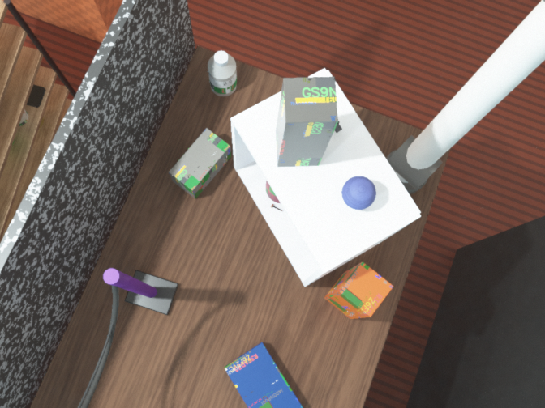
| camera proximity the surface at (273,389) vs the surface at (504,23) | surface at (273,389) |
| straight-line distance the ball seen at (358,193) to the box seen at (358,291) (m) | 0.22 |
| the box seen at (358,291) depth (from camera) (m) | 1.04 |
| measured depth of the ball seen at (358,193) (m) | 0.91 |
